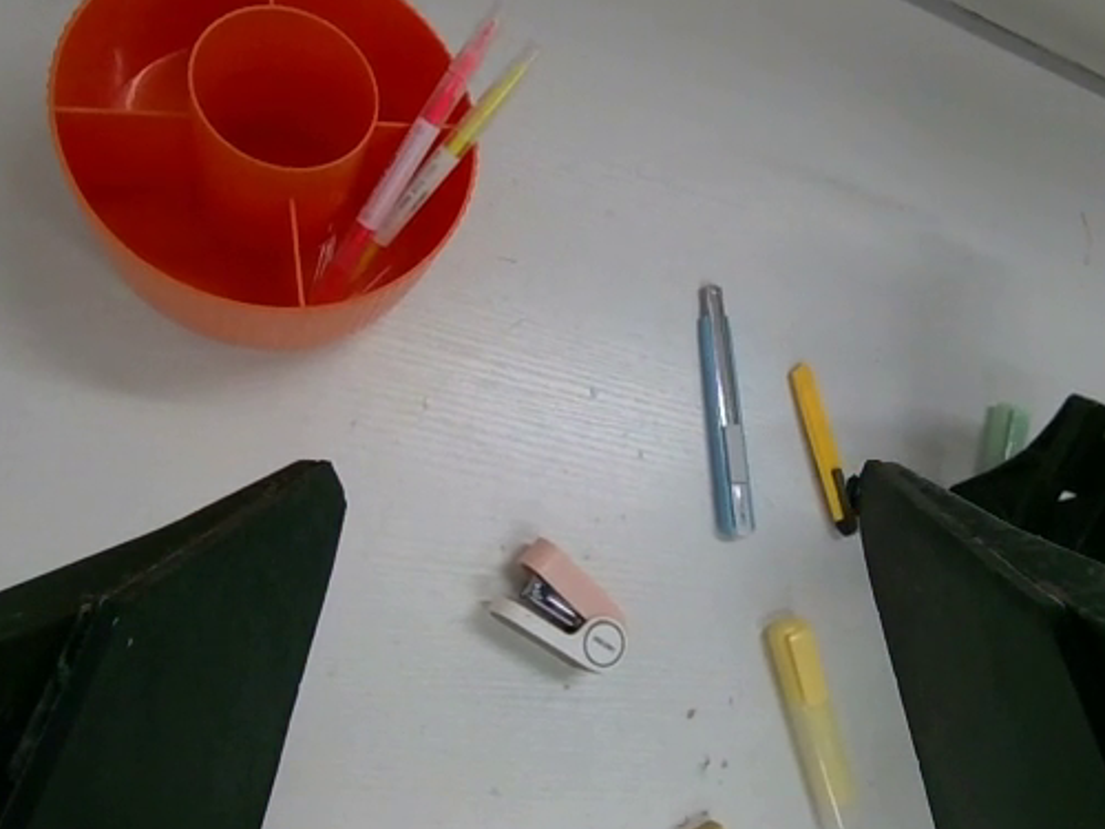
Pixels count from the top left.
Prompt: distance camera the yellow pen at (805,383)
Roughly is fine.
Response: 508 millimeters

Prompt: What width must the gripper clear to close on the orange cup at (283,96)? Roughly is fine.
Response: 62 millimeters

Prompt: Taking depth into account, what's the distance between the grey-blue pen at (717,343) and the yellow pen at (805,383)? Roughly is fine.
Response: 63 millimeters

